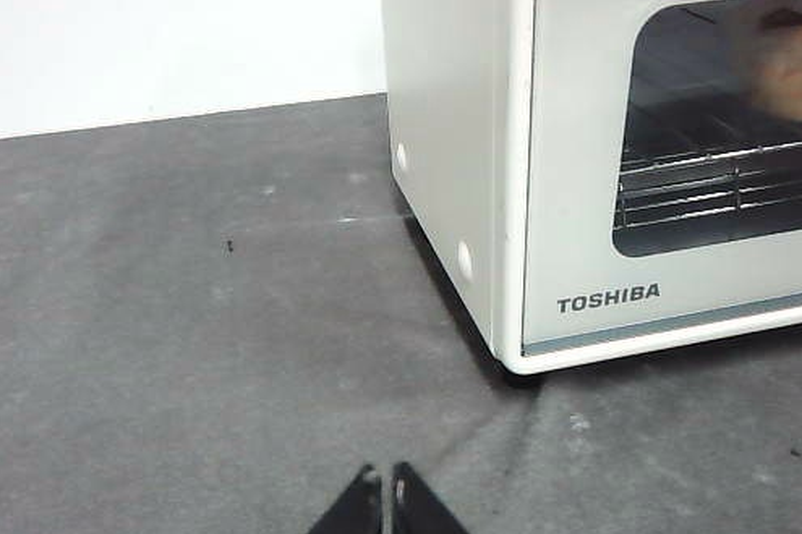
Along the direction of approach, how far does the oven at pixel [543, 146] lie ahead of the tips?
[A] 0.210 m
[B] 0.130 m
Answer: B
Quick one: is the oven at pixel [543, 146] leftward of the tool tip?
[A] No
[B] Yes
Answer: A
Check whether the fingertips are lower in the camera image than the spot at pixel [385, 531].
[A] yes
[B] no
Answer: B
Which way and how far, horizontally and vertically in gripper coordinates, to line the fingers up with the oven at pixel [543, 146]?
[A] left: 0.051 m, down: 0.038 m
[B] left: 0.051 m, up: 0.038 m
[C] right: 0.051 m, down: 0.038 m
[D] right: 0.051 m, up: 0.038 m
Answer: D
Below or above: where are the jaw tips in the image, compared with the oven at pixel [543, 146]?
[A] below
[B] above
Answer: A
